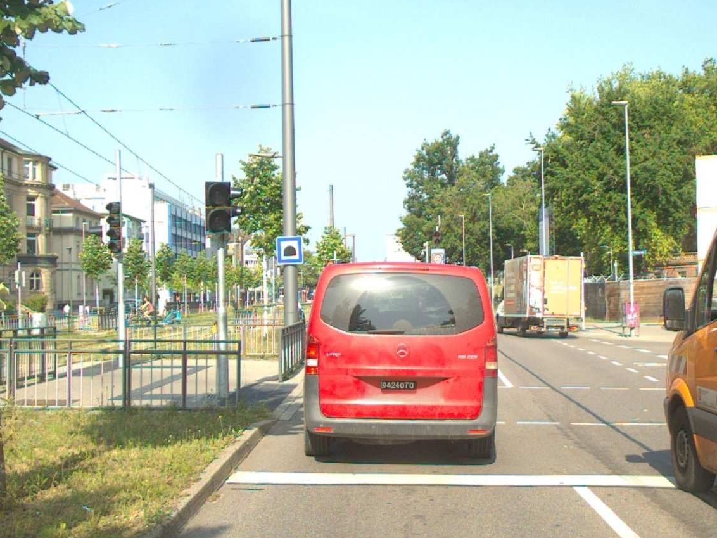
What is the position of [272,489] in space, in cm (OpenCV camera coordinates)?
(-70, 170, 830)

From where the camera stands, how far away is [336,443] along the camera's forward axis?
32.5 ft

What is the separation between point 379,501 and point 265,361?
16.6m

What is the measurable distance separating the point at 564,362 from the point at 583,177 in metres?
48.1

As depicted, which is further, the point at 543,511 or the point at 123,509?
the point at 543,511

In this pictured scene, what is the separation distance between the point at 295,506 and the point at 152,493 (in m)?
1.06

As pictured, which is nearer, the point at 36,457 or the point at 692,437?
the point at 692,437

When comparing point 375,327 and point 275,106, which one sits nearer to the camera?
point 375,327

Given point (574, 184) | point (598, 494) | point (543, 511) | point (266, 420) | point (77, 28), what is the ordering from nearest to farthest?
point (77, 28)
point (543, 511)
point (598, 494)
point (266, 420)
point (574, 184)

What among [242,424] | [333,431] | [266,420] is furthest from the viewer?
[266,420]

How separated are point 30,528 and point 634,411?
976 centimetres

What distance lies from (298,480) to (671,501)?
10.2ft

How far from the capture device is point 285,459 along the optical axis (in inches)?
386

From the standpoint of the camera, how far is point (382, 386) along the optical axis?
9.15 meters

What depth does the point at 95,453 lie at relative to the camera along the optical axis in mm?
9511

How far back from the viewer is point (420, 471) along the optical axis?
9214mm

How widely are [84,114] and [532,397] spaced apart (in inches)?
534

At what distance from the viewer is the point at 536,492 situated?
8247 mm

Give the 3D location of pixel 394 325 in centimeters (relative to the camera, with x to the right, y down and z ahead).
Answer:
(32, 48, 910)

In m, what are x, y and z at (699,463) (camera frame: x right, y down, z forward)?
(2.75, 1.50, 8.10)

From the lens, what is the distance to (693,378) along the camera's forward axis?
324 inches

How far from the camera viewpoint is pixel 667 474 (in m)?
9.02

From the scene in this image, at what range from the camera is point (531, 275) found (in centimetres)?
3819
